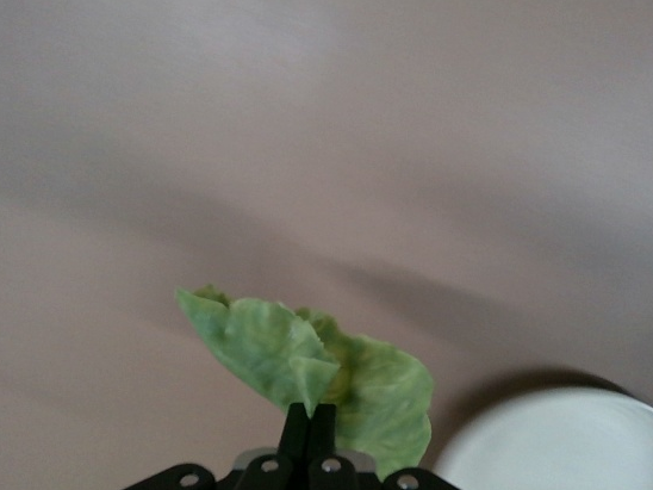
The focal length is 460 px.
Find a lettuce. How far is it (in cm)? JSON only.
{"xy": [293, 357], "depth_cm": 16.0}
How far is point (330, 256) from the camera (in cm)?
32.1
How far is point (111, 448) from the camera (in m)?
0.39
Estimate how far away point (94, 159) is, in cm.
30.8
